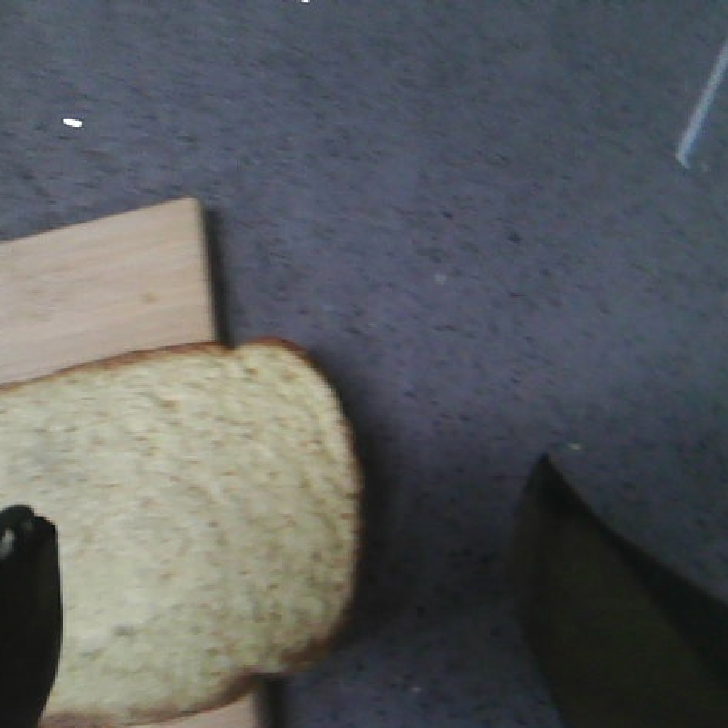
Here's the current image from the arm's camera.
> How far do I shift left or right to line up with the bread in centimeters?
Left 3 centimetres
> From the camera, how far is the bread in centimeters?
About 24 centimetres
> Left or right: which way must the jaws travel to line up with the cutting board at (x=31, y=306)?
Left
